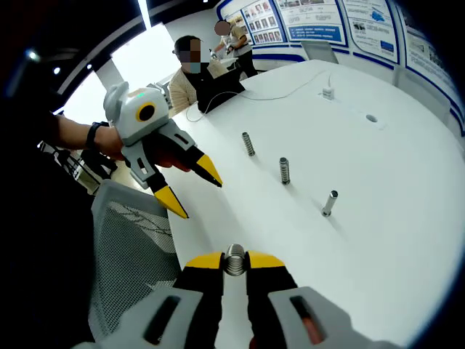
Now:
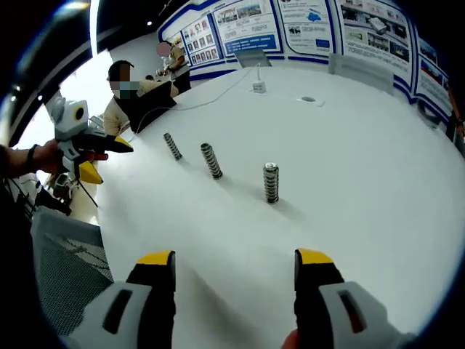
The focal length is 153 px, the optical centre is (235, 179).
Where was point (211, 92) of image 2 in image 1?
[280, 85]
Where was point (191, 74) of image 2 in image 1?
[254, 53]
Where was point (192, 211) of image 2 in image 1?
[260, 208]
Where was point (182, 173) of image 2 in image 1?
[253, 170]
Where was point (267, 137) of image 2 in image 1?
[331, 154]
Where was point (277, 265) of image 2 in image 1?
[312, 265]
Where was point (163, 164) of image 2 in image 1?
[236, 156]
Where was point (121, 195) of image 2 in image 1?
[191, 176]
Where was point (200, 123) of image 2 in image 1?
[272, 121]
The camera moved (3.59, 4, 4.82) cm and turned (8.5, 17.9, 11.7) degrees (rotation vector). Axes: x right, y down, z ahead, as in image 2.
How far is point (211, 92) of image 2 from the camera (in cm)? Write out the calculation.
Match in image 1: (280, 85)
Lens distortion: too large to triangulate
Estimated depth ≈ 57.3 cm
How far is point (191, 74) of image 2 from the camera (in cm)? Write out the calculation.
Match in image 1: (254, 53)
Lens distortion: too large to triangulate
Estimated depth ≈ 298.5 cm
